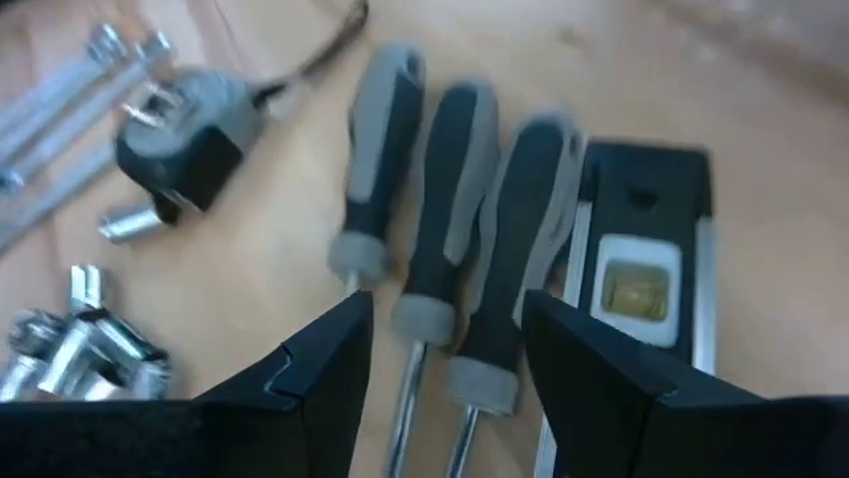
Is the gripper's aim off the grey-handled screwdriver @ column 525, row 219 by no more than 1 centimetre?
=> no
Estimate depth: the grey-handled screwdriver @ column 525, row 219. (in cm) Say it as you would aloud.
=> fourteen centimetres
